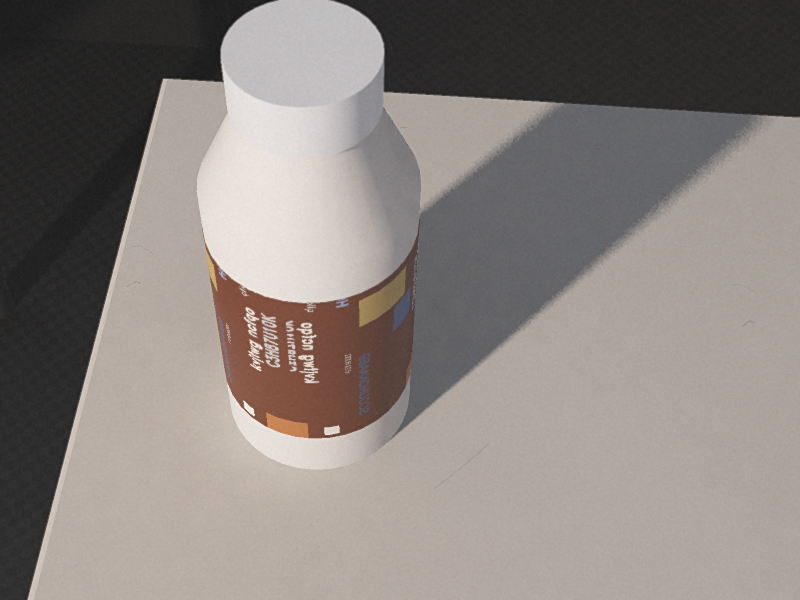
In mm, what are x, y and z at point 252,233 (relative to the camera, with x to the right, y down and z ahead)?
(-29, -13, 241)

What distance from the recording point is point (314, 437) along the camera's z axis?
293 mm

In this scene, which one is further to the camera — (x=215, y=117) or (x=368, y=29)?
(x=215, y=117)

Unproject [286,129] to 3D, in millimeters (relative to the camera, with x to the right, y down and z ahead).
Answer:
(-21, -31, 223)

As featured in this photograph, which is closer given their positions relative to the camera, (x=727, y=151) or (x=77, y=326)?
(x=727, y=151)

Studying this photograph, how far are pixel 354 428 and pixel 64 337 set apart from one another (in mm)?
849

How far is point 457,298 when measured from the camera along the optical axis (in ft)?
1.110

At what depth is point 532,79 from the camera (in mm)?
1309

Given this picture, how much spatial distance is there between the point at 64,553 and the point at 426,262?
12.4cm

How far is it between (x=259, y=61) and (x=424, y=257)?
0.129m

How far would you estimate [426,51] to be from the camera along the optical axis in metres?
1.331

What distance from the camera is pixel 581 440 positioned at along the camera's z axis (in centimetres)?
31.2

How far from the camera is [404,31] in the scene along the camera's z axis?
4.429 ft

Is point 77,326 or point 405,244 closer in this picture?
point 405,244

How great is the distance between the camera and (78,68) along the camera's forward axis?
1.302 metres

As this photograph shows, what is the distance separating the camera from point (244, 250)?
0.798ft

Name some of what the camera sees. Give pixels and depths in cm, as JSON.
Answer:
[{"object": "bottle", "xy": [311, 236], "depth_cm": 23.9}]

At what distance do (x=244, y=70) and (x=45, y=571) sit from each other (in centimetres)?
13.4
